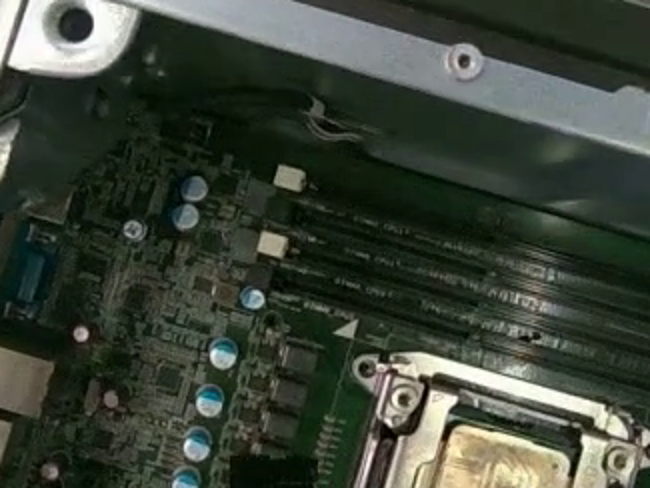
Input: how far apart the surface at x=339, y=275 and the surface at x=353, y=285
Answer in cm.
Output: 0.6 cm
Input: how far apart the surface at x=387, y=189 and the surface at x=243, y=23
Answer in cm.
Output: 15.7 cm
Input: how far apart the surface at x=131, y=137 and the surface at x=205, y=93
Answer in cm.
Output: 4.6 cm
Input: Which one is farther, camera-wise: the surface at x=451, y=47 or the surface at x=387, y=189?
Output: the surface at x=387, y=189
